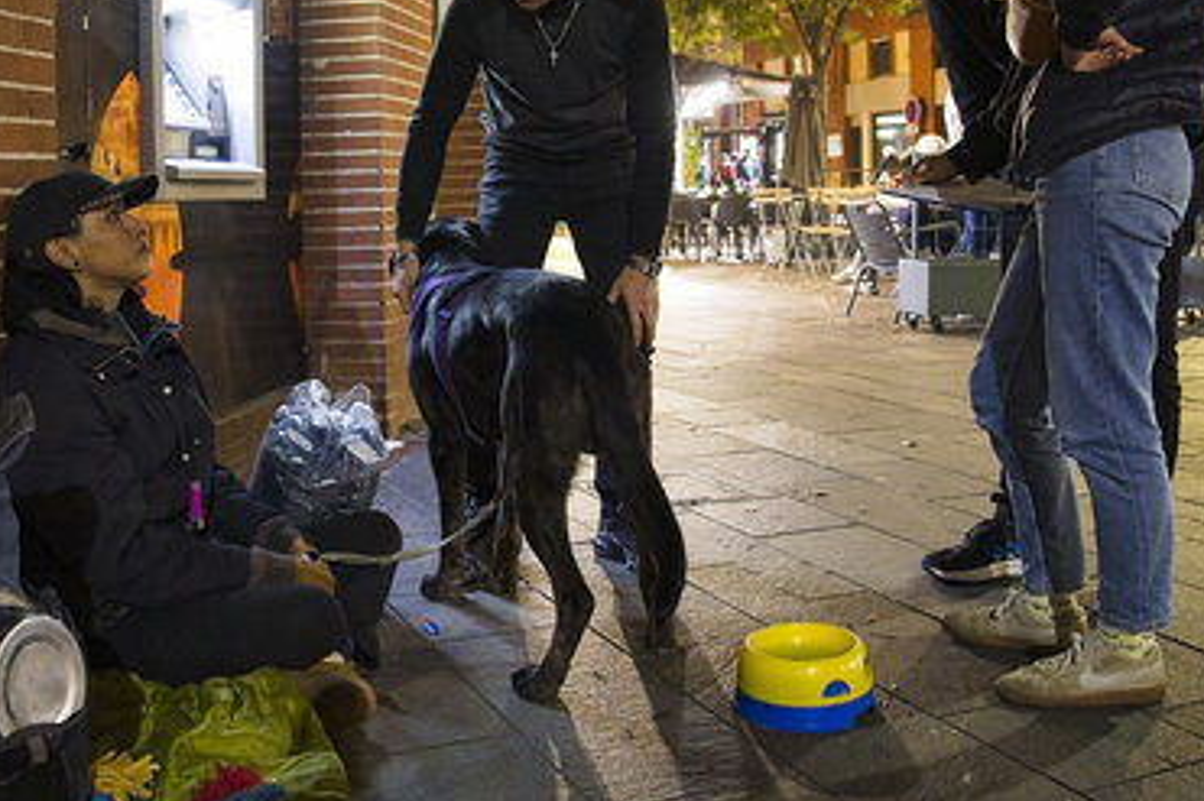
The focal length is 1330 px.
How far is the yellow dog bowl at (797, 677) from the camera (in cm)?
302.9
